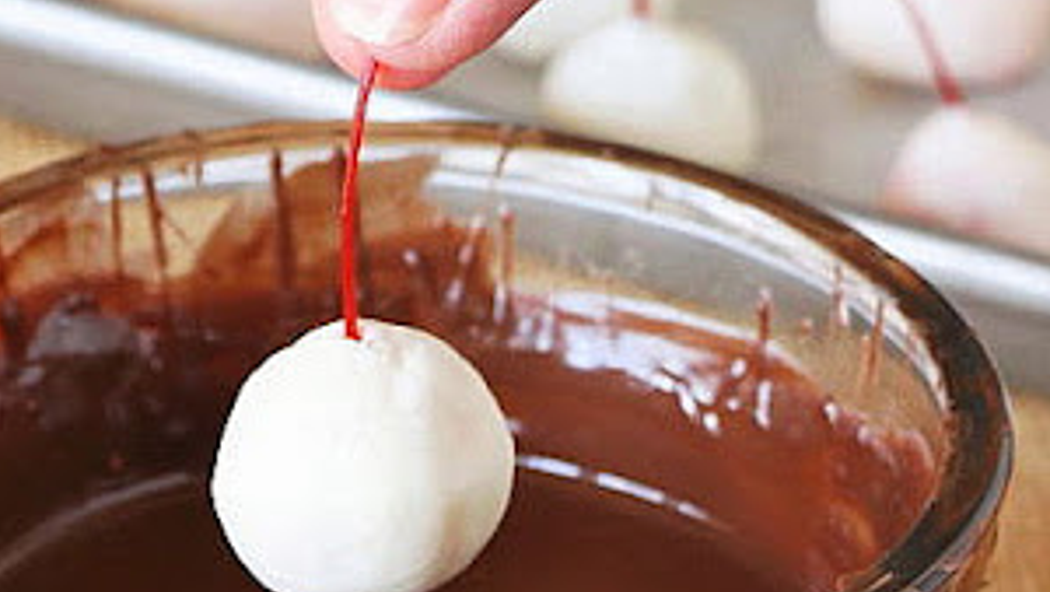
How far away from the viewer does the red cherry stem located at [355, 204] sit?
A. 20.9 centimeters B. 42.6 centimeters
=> B
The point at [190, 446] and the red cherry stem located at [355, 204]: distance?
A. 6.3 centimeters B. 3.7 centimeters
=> B
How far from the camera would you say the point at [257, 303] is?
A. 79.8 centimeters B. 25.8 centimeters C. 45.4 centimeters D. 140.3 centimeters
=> C
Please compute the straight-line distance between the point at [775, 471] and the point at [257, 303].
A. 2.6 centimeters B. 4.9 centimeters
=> B
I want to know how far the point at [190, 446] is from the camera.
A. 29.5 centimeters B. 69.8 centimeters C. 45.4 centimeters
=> C
